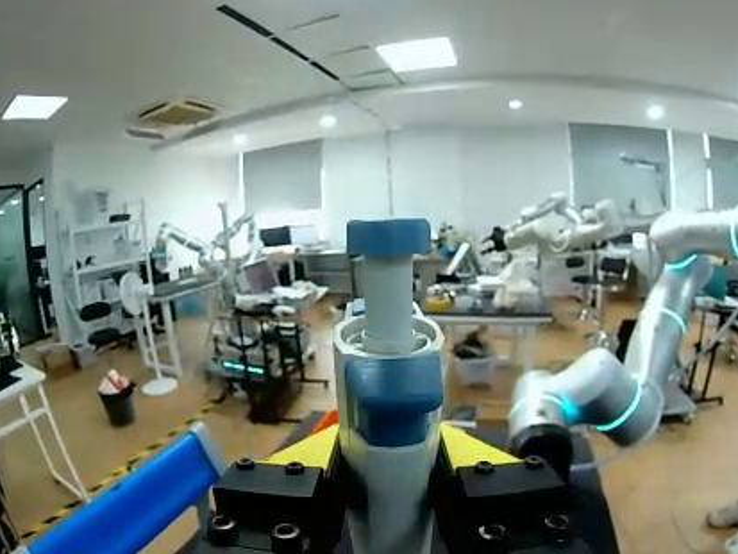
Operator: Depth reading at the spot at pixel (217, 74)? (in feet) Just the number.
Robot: 9
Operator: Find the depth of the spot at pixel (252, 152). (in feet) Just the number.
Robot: 20
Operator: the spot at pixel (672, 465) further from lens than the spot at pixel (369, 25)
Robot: Nope.
